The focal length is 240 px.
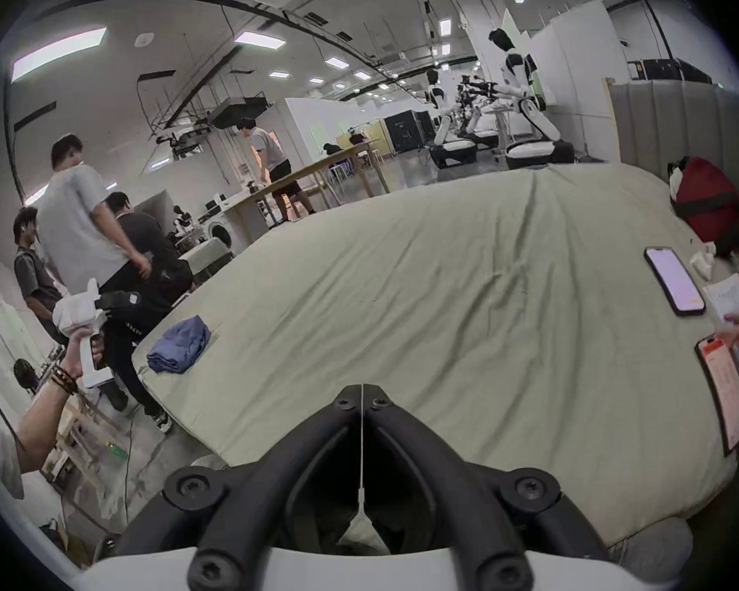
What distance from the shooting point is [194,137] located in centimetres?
515.4

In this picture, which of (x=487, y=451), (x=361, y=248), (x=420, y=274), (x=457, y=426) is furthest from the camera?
(x=361, y=248)

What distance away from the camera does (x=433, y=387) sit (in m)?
0.259

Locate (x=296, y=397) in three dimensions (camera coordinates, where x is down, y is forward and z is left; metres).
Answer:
(0.141, 0.308, 0.099)

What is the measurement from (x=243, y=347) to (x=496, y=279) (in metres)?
0.492

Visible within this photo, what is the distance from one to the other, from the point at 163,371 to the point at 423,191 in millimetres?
1116

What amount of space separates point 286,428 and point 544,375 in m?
0.308

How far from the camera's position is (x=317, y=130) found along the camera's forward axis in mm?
6378

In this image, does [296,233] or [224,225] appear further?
[224,225]

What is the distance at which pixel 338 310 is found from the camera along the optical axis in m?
0.445

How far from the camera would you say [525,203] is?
534 mm

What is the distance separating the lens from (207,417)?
1.056ft

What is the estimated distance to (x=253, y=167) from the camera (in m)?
6.762

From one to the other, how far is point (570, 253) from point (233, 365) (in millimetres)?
656

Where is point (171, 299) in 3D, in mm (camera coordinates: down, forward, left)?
(37, 1130, 1167)

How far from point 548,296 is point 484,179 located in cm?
74.3

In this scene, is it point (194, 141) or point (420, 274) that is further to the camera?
point (194, 141)

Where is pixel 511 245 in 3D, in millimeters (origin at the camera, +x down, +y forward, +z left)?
(-93, 412, -273)

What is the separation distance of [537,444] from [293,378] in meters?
0.320

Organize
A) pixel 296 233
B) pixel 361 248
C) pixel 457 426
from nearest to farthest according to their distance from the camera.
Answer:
pixel 457 426, pixel 361 248, pixel 296 233

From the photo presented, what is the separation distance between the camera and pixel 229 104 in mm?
4279

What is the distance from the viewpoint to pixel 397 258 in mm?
528

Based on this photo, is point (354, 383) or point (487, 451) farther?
point (354, 383)
